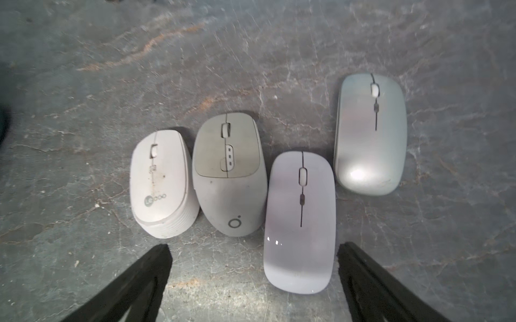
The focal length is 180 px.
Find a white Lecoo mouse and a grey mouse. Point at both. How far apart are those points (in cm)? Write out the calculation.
White Lecoo mouse: pixel (164, 198), depth ~ 15.8 cm
Grey mouse: pixel (371, 116), depth ~ 16.1 cm
Offset across the image ~ 19.6 cm
Depth offset = 16.1 - 15.8 = 0.3 cm
Straight-line distance = sqrt(offset across the image**2 + depth offset**2) = sqrt(19.6**2 + 0.3**2) = 19.6 cm
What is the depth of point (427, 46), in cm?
19.3
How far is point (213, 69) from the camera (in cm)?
21.5
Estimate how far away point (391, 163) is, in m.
0.152
